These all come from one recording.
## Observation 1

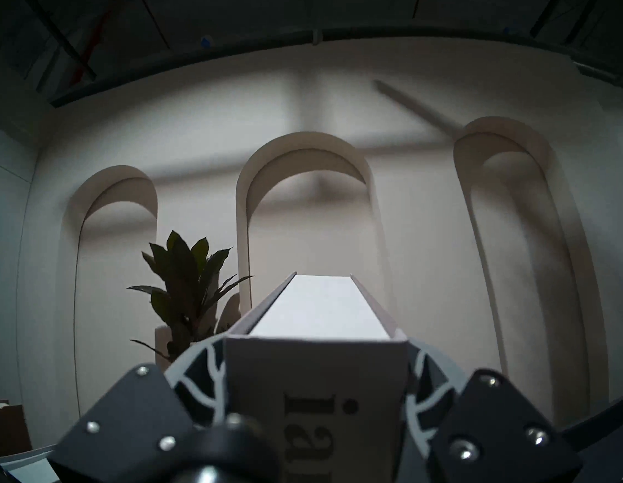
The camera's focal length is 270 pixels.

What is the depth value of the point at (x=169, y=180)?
1.60 m
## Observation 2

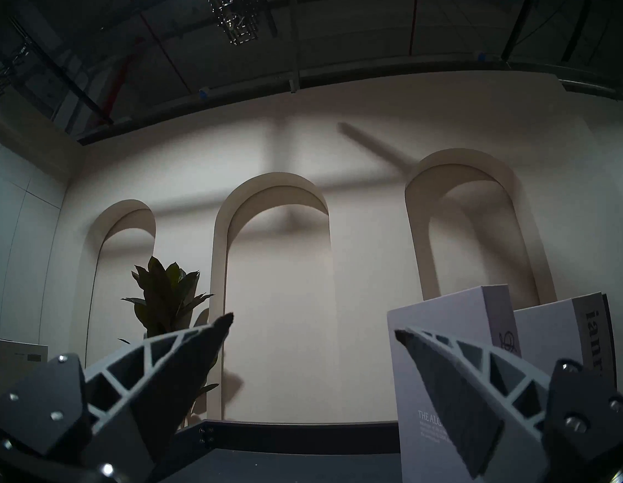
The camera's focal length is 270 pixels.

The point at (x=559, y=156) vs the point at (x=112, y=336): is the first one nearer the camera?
Yes
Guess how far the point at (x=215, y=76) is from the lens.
3.80 m
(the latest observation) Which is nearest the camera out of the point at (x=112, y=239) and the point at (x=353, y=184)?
The point at (x=353, y=184)
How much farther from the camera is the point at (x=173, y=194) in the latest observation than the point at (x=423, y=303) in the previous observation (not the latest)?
0.71 m
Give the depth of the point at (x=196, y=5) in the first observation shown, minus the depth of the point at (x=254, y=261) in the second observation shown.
0.88 m
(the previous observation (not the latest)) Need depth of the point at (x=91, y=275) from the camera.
1.67 m
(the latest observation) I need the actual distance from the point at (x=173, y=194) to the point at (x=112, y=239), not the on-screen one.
0.80 m
